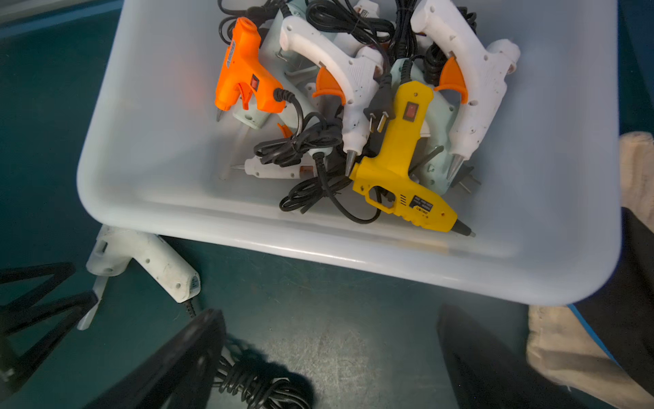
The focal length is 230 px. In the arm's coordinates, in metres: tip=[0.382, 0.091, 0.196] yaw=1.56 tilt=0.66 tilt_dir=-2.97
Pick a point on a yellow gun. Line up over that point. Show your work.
Yellow gun: at (382, 171)
Going straight down, the gripper lands at: (353, 272)
Error right in the image: about 0.031 m
Error up in the image: about 0.094 m
Image right, in the arm's axes = (cos(yaw), sin(yaw)) = (cos(1.56), sin(1.56)) = (0.011, 1.000)
Image up, in the arm's axes = (-sin(yaw), cos(yaw)) = (-1.000, 0.011)
Move = error right * image right + error up * image up = 0.031 * (0.011, 1.000) + 0.094 * (-1.000, 0.011) = (-0.094, 0.032) m
Target = tip + move = (0.382, 0.091) + (-0.094, 0.032) = (0.288, 0.123) m
Distance to move = sqrt((-0.094)^2 + 0.032^2) = 0.099 m
Lined up already (within 0.02 m)? 0.099 >= 0.02, so no
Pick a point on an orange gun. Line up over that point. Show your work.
Orange gun: at (246, 78)
Going straight down, the gripper lands at: (353, 272)
Error right in the image: about -0.100 m
Error up in the image: about 0.181 m
Image right, in the arm's axes = (cos(yaw), sin(yaw)) = (cos(1.56), sin(1.56)) = (0.011, 1.000)
Image up, in the arm's axes = (-sin(yaw), cos(yaw)) = (-1.000, 0.011)
Move = error right * image right + error up * image up = -0.100 * (0.011, 1.000) + 0.181 * (-1.000, 0.011) = (-0.182, -0.098) m
Target = tip + move = (0.382, 0.091) + (-0.182, -0.098) = (0.200, -0.007) m
Distance to move = sqrt((-0.182)^2 + (-0.098)^2) = 0.207 m
Lined up already (within 0.02 m)? 0.207 >= 0.02, so no
